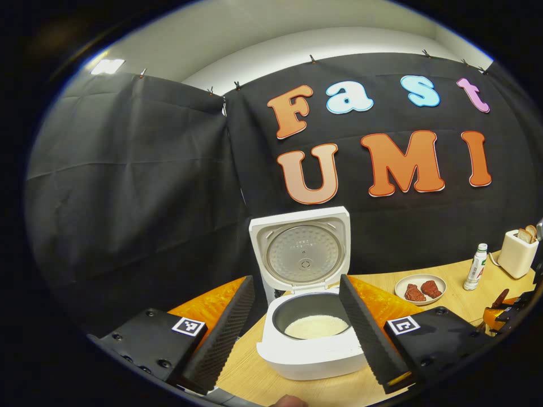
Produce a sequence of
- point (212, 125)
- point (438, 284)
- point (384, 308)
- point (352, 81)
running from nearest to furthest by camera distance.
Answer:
point (384, 308)
point (438, 284)
point (352, 81)
point (212, 125)

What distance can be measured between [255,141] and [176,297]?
100.0cm

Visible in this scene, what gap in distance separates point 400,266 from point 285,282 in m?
0.578

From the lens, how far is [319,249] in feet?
1.308

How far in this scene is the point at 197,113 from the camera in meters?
0.867

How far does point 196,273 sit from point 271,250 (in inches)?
19.56

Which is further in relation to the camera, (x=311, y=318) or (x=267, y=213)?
(x=267, y=213)

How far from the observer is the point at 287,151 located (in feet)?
2.972

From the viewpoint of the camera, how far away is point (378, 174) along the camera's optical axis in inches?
25.45

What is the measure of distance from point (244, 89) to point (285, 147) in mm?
620

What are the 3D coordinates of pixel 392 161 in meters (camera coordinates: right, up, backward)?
(0.489, 0.202, -0.604)

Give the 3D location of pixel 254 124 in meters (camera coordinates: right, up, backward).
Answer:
(-0.118, 0.545, -1.001)

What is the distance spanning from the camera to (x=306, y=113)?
81.0cm

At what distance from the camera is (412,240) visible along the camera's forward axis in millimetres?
583

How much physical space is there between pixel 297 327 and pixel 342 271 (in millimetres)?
230

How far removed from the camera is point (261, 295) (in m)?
1.043

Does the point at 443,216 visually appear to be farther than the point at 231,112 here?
No

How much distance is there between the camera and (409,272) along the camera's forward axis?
1.799 feet

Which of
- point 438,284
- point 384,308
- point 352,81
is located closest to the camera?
point 384,308

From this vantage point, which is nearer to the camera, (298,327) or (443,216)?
(298,327)

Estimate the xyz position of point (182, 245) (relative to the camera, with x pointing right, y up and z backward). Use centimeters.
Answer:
(-37.8, -19.5, -67.5)

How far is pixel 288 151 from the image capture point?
0.903 m

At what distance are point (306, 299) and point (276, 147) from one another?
831mm
